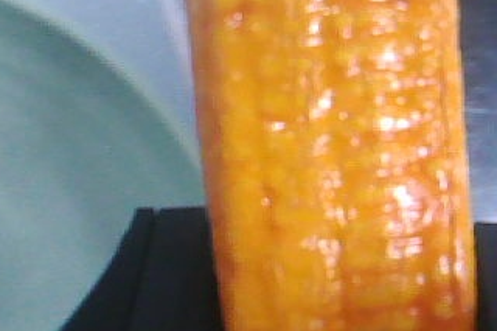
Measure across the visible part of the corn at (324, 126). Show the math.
Physical size ≈ 3.3 cm
Opposite edges: (201, 139), (463, 112)
Size in pixels = √((463 - 201)² + (139 - 112)²) = 263 px
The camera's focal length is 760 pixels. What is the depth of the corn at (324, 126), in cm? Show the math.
Distance = focal length × physical size / size in pixels = 760 × 3.3 / 263 = 9.5 cm
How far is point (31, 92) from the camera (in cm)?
18.8
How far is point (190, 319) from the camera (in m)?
0.090
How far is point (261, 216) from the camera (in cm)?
8.9
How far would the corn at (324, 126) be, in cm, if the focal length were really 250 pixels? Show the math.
Distance = focal length × physical size / size in pixels = 250 × 3.3 / 263 = 3.1 cm
